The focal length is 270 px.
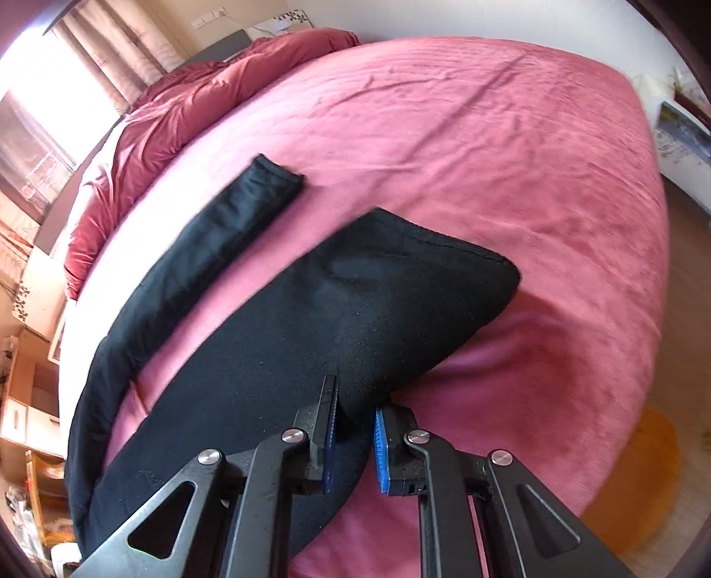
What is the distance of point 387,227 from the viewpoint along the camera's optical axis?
17.5 cm

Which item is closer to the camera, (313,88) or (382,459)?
(382,459)

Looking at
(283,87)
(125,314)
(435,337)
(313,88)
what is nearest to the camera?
(435,337)

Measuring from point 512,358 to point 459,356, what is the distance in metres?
0.030

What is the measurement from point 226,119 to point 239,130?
11.52 inches

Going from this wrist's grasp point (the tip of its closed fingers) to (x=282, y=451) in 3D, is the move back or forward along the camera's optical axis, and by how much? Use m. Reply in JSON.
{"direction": "back", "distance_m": 0.060}

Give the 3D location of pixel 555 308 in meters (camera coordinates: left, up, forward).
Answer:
(-0.116, 0.001, 0.125)

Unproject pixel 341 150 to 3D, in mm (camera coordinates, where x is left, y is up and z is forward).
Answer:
(13, 175, 264)

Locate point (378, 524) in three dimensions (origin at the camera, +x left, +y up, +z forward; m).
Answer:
(-0.014, -0.117, 0.116)

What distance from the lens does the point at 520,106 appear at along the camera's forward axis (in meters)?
0.212

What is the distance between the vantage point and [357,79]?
0.384m

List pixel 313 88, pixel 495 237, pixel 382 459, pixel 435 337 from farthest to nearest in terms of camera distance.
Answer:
pixel 313 88, pixel 495 237, pixel 435 337, pixel 382 459

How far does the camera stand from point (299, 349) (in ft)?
0.501

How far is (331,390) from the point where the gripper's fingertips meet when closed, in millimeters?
26

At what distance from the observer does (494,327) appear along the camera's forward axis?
0.137 meters

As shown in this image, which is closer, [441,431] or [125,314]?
[441,431]

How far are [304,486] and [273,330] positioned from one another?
11.3 centimetres

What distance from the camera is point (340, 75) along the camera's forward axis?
444 millimetres

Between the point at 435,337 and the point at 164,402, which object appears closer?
the point at 435,337

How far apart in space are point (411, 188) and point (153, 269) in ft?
0.938

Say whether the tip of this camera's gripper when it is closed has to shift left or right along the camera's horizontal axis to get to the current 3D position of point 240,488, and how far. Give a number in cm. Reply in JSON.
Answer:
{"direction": "left", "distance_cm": 3.3}

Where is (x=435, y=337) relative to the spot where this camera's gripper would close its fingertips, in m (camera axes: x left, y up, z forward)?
(-0.034, 0.025, -0.017)

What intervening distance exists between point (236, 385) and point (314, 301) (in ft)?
0.239

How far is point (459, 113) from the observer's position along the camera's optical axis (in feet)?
0.768

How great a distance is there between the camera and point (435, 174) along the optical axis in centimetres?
20.3

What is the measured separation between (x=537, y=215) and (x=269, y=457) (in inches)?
8.19

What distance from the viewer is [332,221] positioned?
0.701 feet
